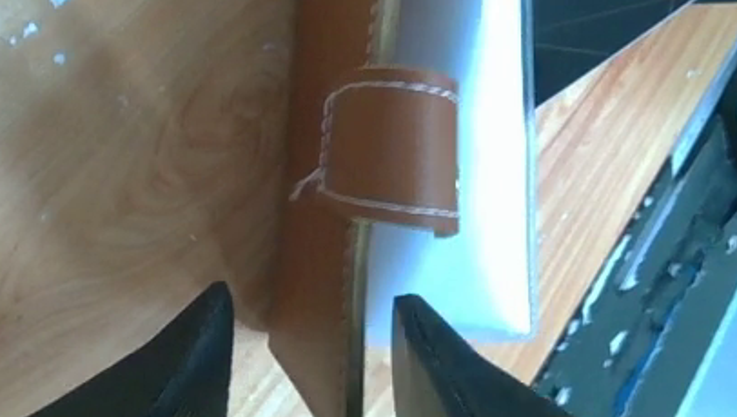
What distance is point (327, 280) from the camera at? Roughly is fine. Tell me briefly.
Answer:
The distance between the lens and point (327, 280) is 6 inches.
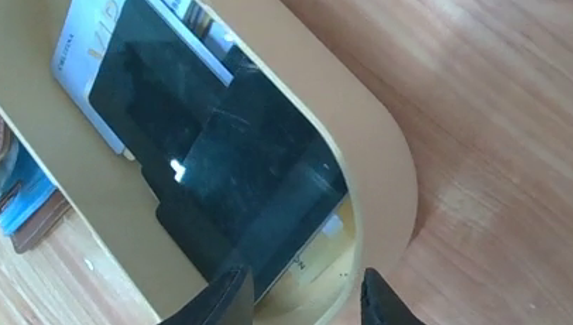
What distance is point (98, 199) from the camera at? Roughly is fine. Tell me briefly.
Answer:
The distance between the lens and point (98, 199) is 9 inches.
